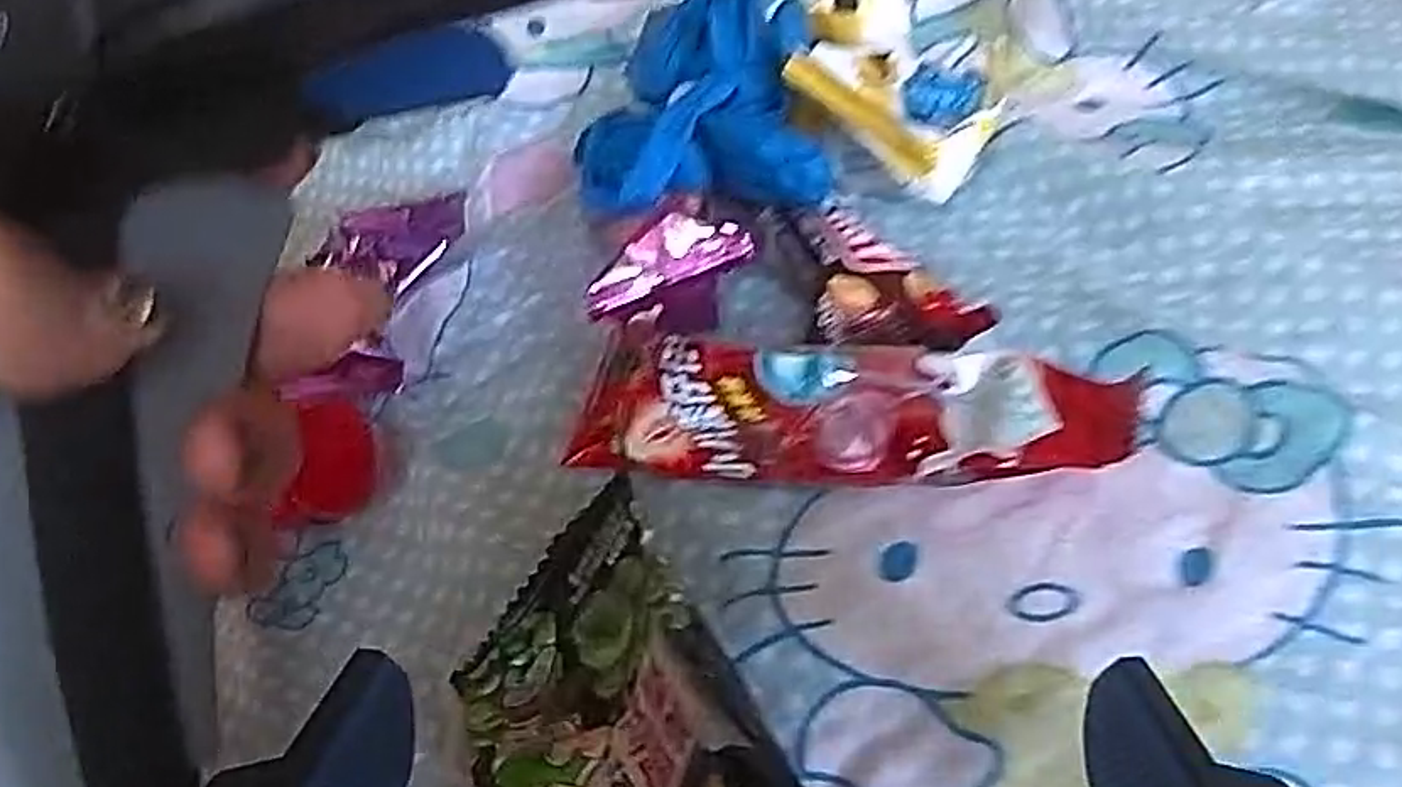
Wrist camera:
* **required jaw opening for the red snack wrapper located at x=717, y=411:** 22 mm
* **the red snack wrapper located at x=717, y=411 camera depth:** 178 mm
